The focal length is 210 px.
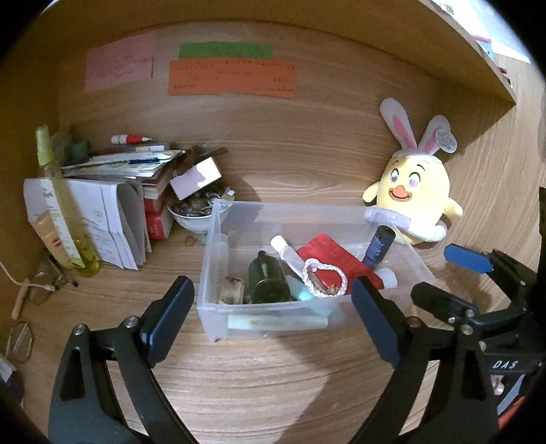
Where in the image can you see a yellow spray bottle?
(65, 212)

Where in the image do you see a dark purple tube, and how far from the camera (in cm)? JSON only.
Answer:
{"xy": [378, 246], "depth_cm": 22.9}

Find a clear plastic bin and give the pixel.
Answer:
(213, 246)

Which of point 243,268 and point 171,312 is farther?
point 243,268

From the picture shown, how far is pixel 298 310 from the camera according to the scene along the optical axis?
0.542ft

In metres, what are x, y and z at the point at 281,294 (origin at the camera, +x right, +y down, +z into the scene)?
(0.009, 0.075, 0.205)

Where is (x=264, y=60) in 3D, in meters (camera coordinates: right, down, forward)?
(-0.012, -0.250, 0.259)

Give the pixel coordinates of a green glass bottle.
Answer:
(268, 280)

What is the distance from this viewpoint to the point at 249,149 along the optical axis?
0.345m

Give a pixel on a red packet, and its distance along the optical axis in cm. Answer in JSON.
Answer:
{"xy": [335, 258], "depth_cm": 27.3}

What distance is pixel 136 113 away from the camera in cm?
26.4

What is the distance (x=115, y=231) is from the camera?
20.1cm

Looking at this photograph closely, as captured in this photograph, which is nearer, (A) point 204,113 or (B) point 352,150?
(A) point 204,113

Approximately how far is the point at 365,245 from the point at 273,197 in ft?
0.640

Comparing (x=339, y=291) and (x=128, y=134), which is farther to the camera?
(x=128, y=134)

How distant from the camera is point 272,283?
0.672ft

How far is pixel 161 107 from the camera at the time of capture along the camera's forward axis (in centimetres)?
27.1

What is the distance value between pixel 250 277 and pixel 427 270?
0.217m

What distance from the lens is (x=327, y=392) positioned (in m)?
0.151

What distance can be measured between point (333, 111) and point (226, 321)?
0.355 m

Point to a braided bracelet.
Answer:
[324,278]

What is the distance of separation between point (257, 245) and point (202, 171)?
0.137 meters

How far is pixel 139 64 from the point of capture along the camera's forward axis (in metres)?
0.215
